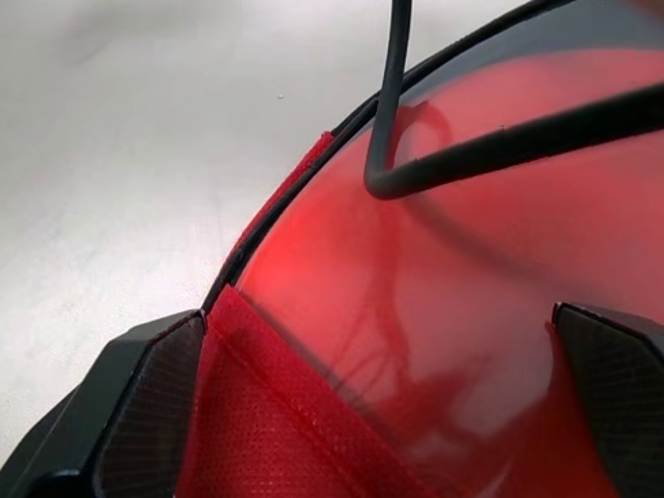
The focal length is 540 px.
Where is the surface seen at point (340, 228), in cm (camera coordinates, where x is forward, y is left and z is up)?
(12.1, -0.2, 0.4)

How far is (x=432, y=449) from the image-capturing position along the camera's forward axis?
90 millimetres

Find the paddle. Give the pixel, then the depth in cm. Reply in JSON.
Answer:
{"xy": [507, 225], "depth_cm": 11.0}

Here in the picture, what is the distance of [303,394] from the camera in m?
0.097

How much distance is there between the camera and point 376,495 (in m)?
0.084

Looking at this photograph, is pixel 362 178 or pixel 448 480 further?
pixel 362 178

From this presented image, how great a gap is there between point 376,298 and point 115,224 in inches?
4.24

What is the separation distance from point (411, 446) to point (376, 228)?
4.7 centimetres

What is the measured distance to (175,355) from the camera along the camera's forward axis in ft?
0.270

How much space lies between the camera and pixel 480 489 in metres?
0.086

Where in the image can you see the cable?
(392,77)

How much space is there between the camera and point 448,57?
0.518 feet

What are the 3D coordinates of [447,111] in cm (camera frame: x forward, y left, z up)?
(13.8, -2.9, 3.5)

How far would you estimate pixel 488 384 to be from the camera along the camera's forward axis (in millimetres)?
96

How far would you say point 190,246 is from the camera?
166 millimetres

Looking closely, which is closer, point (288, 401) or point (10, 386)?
point (288, 401)

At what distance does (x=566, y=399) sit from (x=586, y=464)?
1.1 centimetres

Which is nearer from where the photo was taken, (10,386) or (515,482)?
(515,482)

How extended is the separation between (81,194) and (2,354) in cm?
6.3
